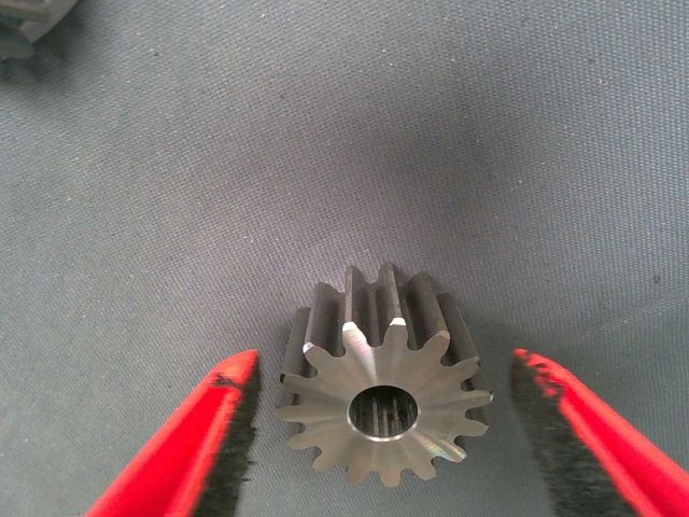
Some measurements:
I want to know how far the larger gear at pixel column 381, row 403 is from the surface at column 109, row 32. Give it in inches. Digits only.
4.0

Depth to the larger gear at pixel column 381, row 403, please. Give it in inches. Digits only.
3.8

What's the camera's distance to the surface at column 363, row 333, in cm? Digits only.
8.2

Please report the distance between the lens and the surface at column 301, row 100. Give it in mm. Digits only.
93

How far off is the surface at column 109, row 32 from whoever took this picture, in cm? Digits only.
8.7

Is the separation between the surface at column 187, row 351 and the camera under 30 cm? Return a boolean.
True

